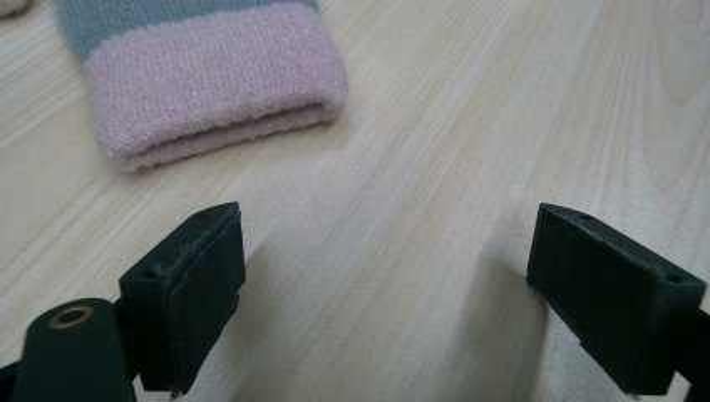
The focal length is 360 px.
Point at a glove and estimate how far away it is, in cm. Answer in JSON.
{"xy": [215, 72], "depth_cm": 11.5}
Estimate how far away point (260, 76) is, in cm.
11.4
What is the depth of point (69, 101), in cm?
13.3
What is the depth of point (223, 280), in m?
0.078
